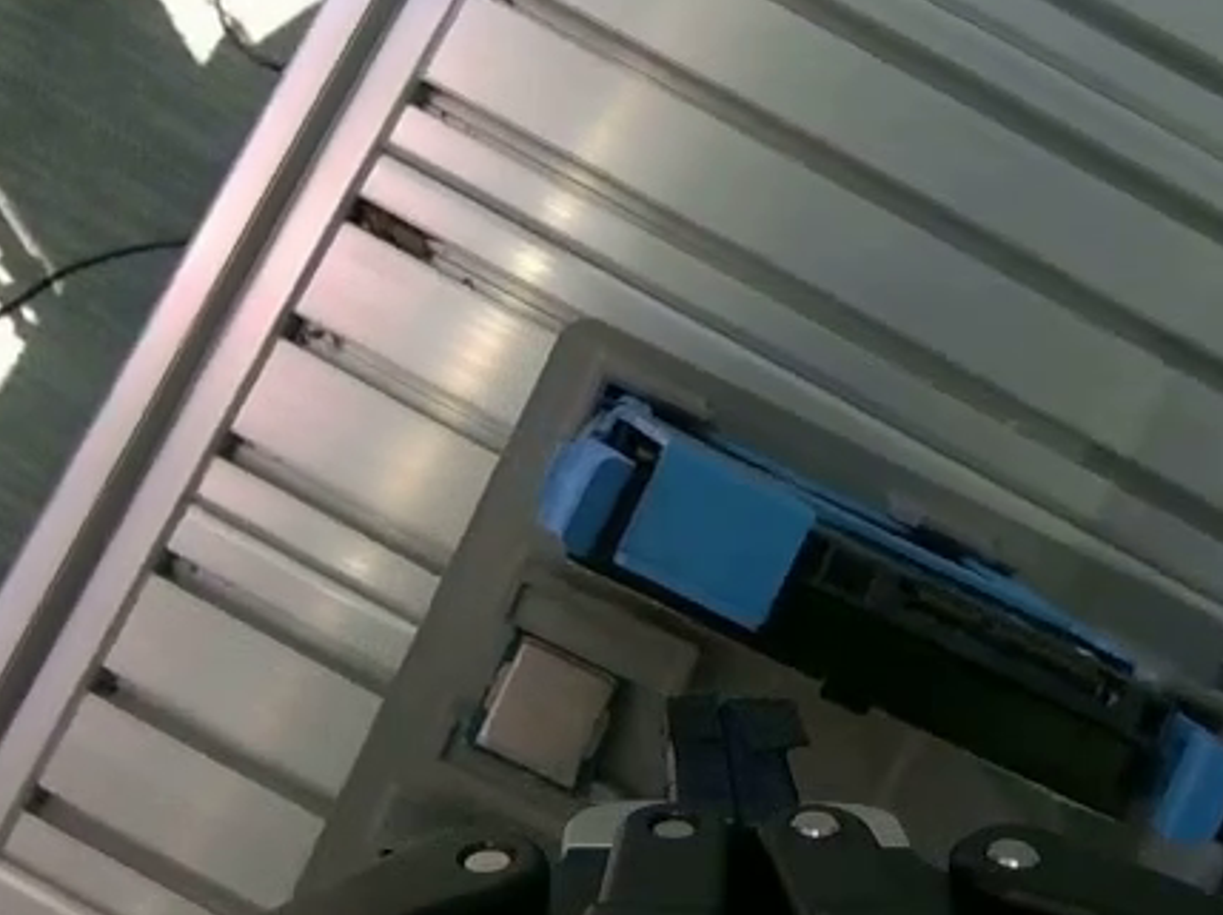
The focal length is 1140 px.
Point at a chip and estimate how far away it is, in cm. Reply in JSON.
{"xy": [551, 702], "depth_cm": 31.8}
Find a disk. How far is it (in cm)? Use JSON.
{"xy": [959, 639], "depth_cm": 18.3}
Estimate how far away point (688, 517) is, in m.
0.179
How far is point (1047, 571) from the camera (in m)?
0.331
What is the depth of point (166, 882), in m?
0.333
